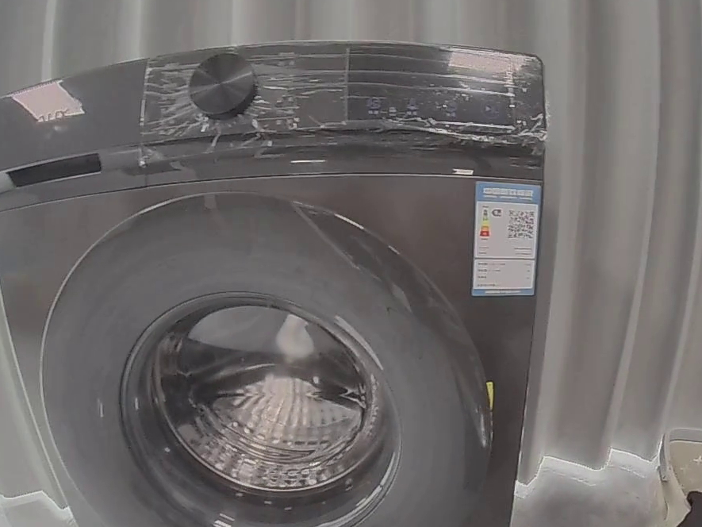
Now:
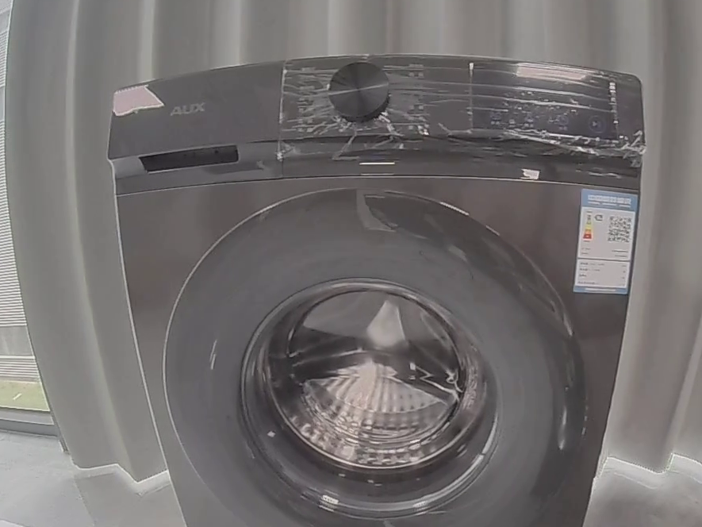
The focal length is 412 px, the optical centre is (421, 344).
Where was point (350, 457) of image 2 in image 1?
[248, 478]
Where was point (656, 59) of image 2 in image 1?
[578, 50]
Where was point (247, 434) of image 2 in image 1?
[135, 460]
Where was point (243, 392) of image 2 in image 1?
[126, 416]
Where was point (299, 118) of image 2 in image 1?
[161, 119]
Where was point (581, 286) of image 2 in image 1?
[480, 288]
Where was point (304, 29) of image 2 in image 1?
[209, 27]
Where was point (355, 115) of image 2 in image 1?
[218, 112]
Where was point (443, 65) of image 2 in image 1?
[316, 52]
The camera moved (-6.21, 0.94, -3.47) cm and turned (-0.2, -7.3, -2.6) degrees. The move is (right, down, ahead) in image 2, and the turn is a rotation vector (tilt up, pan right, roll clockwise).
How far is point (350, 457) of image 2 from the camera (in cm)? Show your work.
Same point in image 1: (248, 478)
Lens distortion: too large to triangulate
Depth ≈ 57.5 cm
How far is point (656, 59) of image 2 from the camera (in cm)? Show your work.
Same point in image 1: (578, 50)
Lens distortion: too large to triangulate
Depth ≈ 69.4 cm
